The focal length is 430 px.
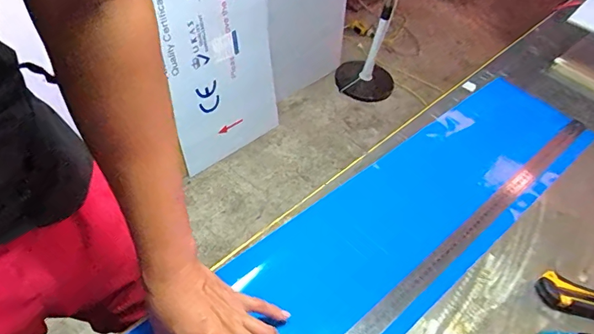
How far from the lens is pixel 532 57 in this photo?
96.7cm

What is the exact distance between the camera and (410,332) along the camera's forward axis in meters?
0.508

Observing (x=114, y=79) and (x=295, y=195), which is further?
(x=295, y=195)

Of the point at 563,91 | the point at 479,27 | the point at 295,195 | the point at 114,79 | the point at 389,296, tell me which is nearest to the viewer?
the point at 114,79

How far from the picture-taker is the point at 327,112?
1890mm

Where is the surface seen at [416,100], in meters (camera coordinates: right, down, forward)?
(0.549, -0.305, 2.094)

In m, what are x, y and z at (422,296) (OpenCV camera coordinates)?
(0.153, 0.161, 0.539)

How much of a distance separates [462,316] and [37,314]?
0.488 meters

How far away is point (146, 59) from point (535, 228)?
1.864 feet

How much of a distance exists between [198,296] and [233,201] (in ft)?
3.675

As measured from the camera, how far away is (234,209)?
4.943 feet

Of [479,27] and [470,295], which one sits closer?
[470,295]

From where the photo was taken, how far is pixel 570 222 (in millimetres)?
650

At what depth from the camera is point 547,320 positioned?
544 millimetres

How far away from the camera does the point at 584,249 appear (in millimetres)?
619

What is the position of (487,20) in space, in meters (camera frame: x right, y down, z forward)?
(0.980, -0.755, 2.396)

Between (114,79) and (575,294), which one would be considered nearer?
(114,79)

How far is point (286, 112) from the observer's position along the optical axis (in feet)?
6.198

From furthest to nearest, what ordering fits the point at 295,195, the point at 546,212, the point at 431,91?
the point at 431,91 > the point at 295,195 > the point at 546,212

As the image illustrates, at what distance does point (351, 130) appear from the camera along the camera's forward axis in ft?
6.045

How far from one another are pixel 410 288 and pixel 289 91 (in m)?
1.545

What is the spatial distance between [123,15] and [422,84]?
6.327ft

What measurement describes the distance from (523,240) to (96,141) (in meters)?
0.561
